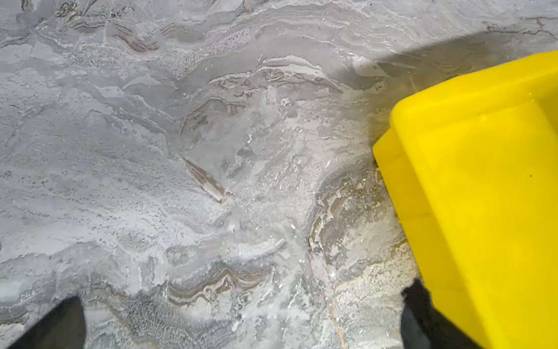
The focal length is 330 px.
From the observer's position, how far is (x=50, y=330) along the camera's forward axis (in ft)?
0.257

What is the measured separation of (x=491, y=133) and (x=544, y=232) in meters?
0.085

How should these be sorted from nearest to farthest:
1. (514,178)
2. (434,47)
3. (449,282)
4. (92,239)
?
(449,282), (92,239), (514,178), (434,47)

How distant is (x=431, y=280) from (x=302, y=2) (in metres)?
0.269

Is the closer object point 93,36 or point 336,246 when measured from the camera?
point 336,246

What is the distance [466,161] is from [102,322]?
334mm

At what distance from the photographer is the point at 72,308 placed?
0.089m

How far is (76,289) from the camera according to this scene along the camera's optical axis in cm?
26.7

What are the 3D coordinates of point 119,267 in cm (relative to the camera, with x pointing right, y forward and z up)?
(-13.5, 27.3, -7.2)

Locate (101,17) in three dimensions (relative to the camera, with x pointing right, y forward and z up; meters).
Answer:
(-0.192, 0.321, 0.159)

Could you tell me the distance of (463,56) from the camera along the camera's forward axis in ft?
1.092

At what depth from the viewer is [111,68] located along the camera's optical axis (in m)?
0.309

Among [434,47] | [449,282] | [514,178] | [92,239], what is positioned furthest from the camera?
[434,47]

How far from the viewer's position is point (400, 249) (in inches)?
11.44

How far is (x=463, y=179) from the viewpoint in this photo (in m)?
0.305

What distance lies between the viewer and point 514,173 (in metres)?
0.310

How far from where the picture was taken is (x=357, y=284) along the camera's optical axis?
0.282m

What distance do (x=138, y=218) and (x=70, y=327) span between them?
20.6 cm

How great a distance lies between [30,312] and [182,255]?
13.0 cm

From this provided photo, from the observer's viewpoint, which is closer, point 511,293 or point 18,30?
point 511,293

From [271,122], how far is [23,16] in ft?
0.961

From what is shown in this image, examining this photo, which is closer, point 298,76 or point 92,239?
point 92,239

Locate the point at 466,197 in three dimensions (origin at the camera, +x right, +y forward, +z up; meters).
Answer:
(0.158, 0.301, -0.016)
